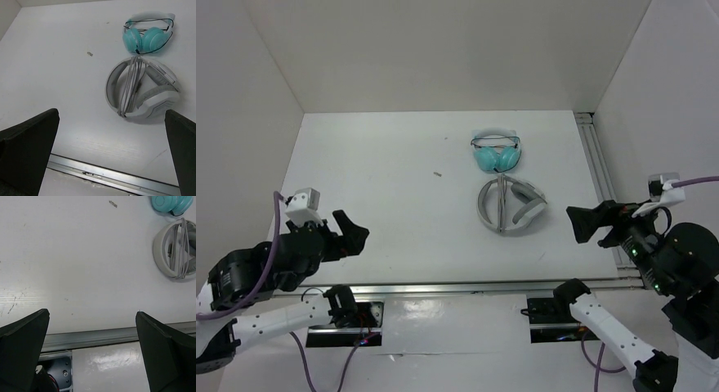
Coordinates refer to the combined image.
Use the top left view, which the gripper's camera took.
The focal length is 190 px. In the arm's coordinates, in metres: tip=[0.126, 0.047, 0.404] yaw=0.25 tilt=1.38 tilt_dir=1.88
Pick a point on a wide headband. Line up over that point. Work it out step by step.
Wide headband: pixel (110, 87)
Going straight down, the gripper lands at: (159, 166)
Error right in the image ≈ -0.126 m
Error up in the image ≈ 0.229 m
Image right, in the arm's axes = (cos(yaw), sin(yaw)) = (cos(0.25), sin(0.25)) = (0.969, 0.247)
Image up, in the arm's axes = (-sin(yaw), cos(yaw)) = (-0.247, 0.969)
Move = error right × image right + error up × image up = -0.126 × (0.969, 0.247) + 0.229 × (-0.247, 0.969) = (-0.179, 0.191) m
Goal = tip + move = (0.126, 0.047) + (-0.179, 0.191) = (-0.053, 0.238) m
Length of the move = √((-0.179)² + 0.191²) = 0.262 m
Lined up to begin with (within 0.02 m)? 0.262 ≥ 0.02, so no
